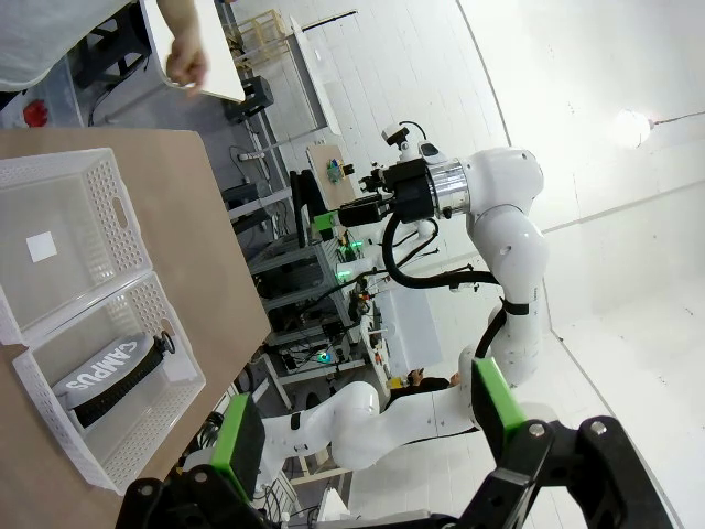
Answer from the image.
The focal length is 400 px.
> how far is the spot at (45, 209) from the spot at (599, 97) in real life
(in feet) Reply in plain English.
About 14.6 ft.
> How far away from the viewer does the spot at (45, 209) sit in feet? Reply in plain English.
Looks like 1.5 ft.
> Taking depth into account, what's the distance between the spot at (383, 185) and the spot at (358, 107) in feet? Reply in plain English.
It's about 11.6 ft.
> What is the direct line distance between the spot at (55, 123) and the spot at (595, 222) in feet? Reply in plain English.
About 15.1 ft.
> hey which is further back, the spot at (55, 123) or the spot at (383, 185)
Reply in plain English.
I'd go with the spot at (55, 123).
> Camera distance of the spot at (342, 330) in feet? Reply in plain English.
About 9.0 ft from the camera.
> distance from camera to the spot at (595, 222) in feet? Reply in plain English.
About 12.3 ft from the camera.
